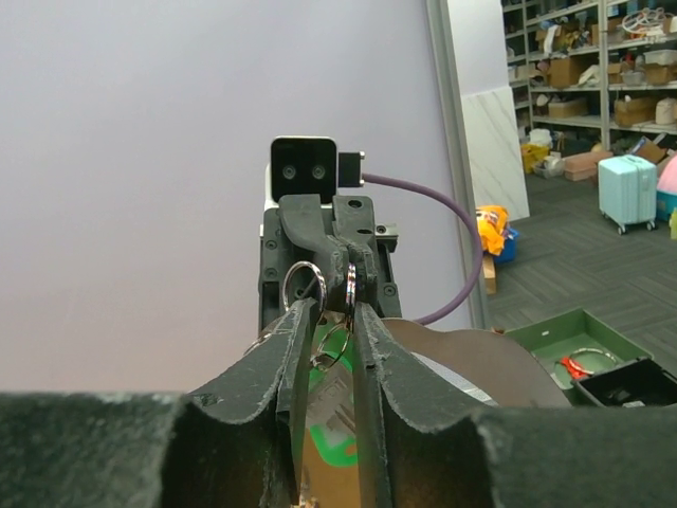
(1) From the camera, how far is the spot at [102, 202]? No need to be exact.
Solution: The depth is 0.7 meters.
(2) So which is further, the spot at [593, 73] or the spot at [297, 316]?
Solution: I'd go with the spot at [593, 73].
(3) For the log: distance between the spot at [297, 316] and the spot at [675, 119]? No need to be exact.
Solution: Approximately 4.9 meters.
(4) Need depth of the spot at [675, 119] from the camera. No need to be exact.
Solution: 3.9 meters or so.
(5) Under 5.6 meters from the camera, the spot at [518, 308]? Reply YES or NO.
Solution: YES
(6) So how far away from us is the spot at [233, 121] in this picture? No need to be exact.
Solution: 0.7 meters, roughly.
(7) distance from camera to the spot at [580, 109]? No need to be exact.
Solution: Depth: 5.2 meters.
